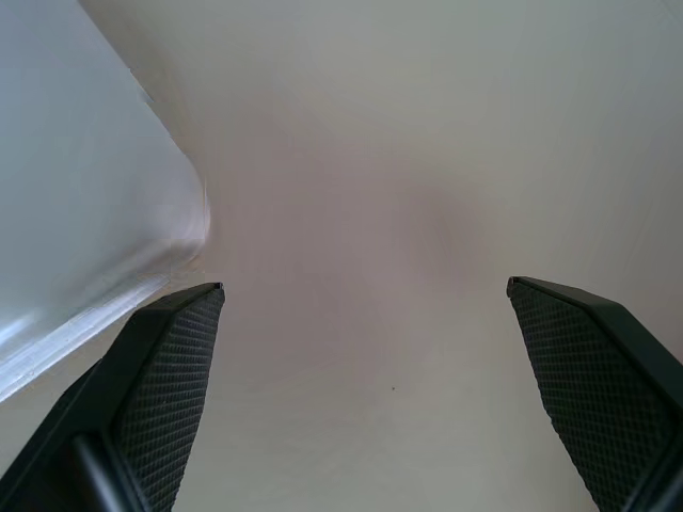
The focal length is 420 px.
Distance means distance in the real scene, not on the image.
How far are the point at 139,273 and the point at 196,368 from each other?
0.103 ft

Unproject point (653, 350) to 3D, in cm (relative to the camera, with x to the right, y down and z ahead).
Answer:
(4.9, 1.5, 6.4)

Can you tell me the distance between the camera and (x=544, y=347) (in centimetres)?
8.6

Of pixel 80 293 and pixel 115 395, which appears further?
pixel 80 293

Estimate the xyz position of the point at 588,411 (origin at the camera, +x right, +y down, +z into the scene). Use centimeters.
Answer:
(4.3, 2.7, 7.2)

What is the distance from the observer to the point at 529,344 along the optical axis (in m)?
0.094

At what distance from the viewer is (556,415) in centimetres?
8.2

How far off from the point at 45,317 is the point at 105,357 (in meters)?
0.041

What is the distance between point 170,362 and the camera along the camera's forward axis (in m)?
0.069

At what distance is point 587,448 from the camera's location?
72 millimetres

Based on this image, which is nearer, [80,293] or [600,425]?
[600,425]

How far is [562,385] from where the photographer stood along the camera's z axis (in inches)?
3.12

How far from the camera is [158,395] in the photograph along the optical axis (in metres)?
0.065

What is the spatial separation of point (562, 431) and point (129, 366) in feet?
0.254

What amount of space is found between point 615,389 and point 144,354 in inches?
2.88

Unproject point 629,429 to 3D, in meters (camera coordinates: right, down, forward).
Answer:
(0.044, 0.026, 0.062)

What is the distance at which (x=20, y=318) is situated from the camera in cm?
9.1

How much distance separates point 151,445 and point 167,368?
0.011 m

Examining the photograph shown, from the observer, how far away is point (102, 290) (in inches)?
3.80

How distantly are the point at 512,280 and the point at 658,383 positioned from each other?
0.045 meters
